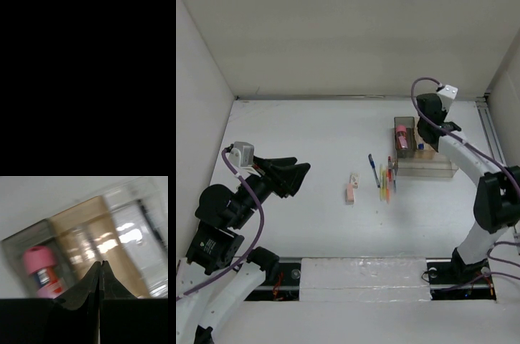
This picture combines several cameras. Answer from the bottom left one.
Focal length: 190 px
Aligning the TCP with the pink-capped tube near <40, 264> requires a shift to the left.
